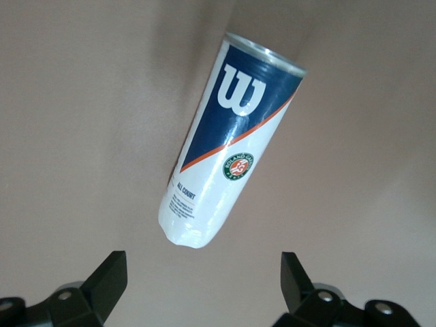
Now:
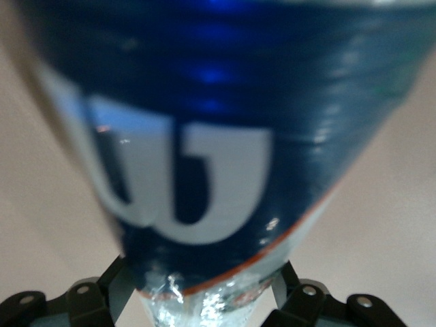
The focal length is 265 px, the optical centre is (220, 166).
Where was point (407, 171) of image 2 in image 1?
[308, 170]
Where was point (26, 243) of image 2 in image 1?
[91, 172]
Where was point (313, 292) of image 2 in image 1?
on the gripper
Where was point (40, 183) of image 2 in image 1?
[133, 129]
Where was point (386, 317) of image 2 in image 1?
on the gripper
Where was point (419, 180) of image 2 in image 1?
[314, 179]
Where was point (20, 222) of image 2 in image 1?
[102, 153]
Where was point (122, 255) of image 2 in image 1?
on the gripper
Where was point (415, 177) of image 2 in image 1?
[312, 176]
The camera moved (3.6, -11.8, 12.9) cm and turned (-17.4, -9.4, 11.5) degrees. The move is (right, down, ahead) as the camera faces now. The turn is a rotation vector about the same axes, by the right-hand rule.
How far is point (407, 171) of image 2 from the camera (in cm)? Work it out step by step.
Same point in image 1: (308, 170)
Lens distortion: small
With the camera's turn undone = (308, 170) rotated by (17.4, 9.4, -11.5) degrees = (356, 60)
Shift in y = 60 - 171 = -111 px
Pixels from centre = 60 - 166 = -106 px
Depth = (focal length · move down - pixels from centre · move ahead) / shift = (265 · (-11.8) - (-106) · 12.9) / (-111) = (-3127 - (-1367.4)) / (-111) = -1759.6 / (-111) = 15.9 cm
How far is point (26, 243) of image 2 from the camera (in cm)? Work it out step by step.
Same point in image 1: (91, 172)
Lens distortion: small
With the camera's turn undone = (91, 172) rotated by (17.4, 9.4, -11.5) degrees = (134, 113)
Shift in y = 113 - 243 = -130 px
Pixels from centre = 113 - 166 = -53 px
Depth = (focal length · move down - pixels from centre · move ahead) / shift = (265 · (-11.8) - (-53) · 12.9) / (-130) = (-3127 - (-683.7)) / (-130) = -2443.3 / (-130) = 18.8 cm
